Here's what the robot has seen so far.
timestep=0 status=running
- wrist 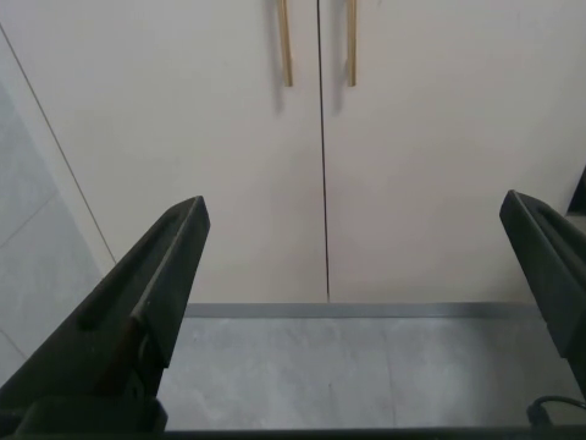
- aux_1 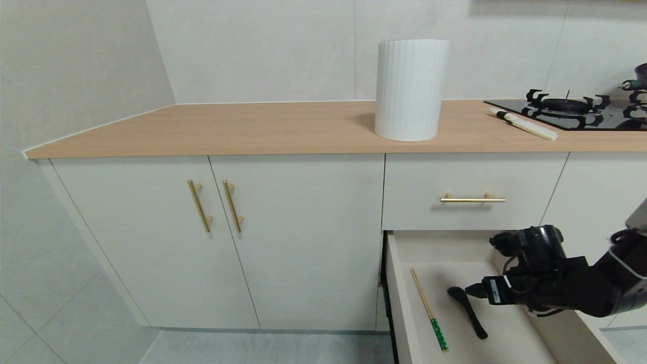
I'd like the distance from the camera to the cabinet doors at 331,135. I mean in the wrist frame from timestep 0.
22.8 inches
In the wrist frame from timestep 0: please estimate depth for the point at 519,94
20.2 inches
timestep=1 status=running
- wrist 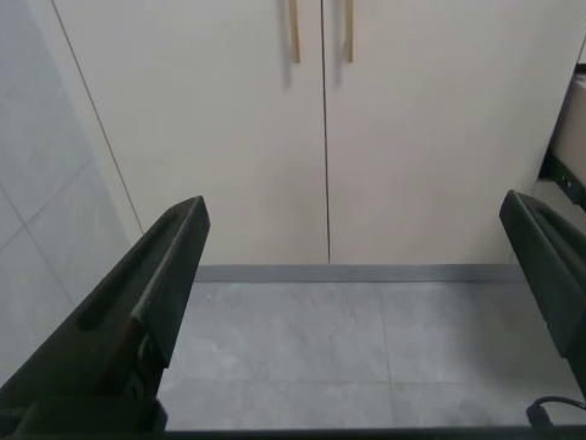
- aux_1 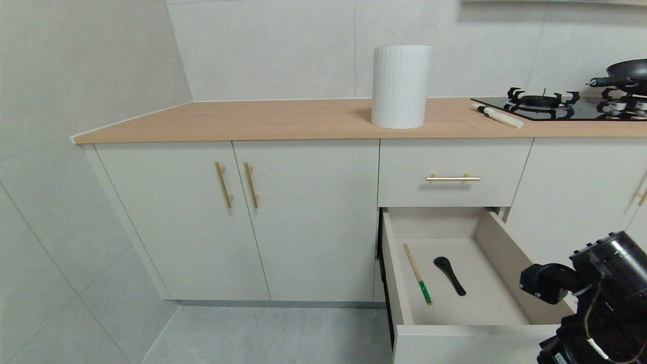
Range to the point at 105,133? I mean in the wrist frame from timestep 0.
24.1 inches
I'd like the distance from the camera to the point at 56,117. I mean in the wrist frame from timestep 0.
23.7 inches
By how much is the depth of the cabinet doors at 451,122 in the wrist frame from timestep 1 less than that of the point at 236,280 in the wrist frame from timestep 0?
4.7 inches
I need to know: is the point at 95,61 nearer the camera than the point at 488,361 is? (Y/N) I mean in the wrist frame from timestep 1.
Y
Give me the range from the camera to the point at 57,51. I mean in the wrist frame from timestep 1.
26.2 inches
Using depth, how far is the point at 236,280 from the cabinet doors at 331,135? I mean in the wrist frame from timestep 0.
14.4 inches
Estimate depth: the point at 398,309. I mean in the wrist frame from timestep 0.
35.0 inches
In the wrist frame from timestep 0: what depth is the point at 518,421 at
27.0 inches
